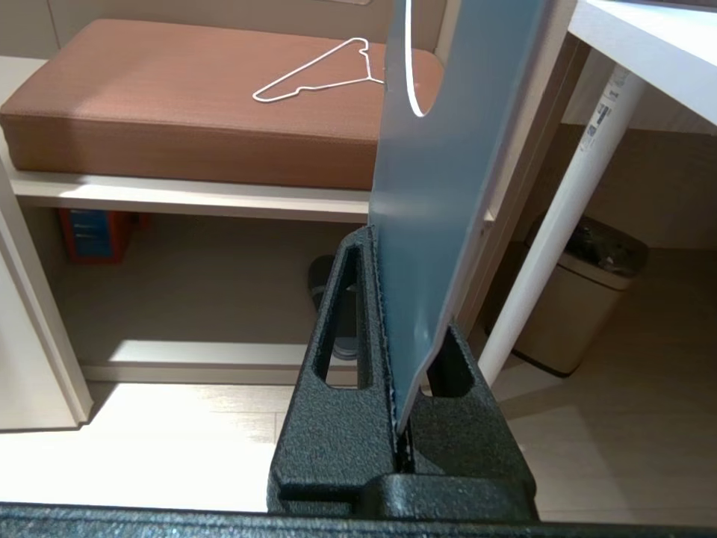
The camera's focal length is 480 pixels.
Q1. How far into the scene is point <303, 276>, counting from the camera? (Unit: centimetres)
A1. 106.5

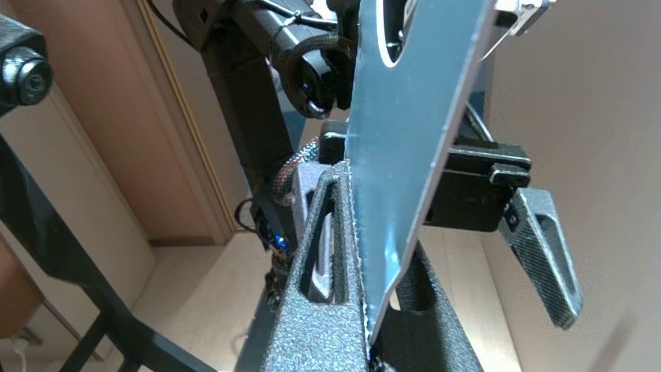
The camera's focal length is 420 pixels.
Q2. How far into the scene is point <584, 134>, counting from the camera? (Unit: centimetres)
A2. 60.1

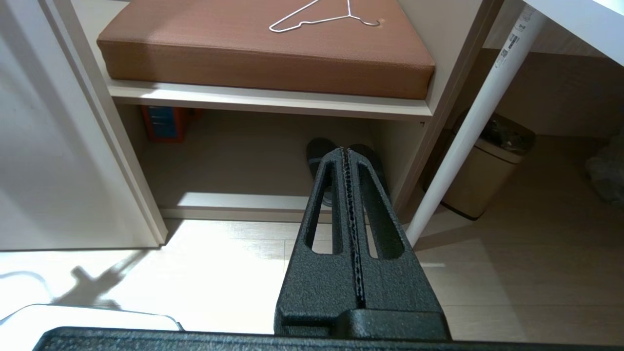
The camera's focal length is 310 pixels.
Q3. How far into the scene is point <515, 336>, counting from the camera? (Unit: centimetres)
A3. 77.6

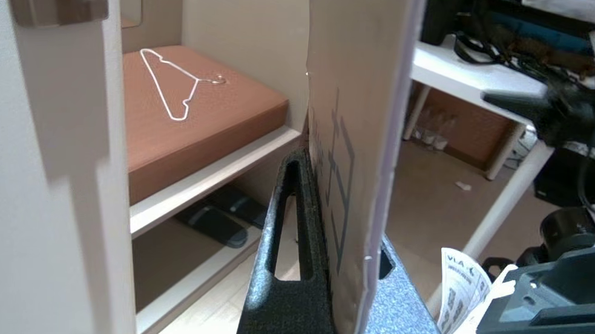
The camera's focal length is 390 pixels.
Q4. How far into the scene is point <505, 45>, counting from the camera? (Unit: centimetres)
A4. 100.1

